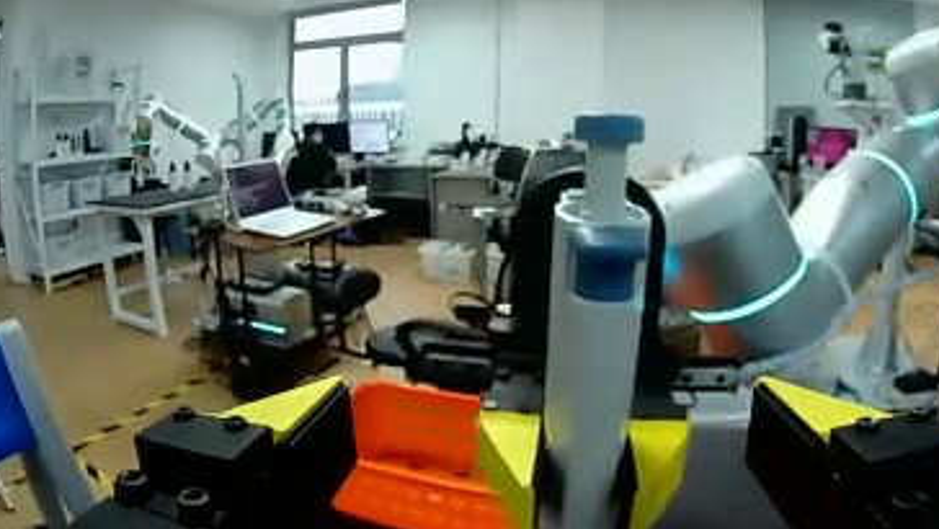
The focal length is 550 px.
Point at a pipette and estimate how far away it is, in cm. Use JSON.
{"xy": [589, 341], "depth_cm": 13.3}
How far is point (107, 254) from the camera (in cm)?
251.7
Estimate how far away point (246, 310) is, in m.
2.00
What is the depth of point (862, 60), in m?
1.94
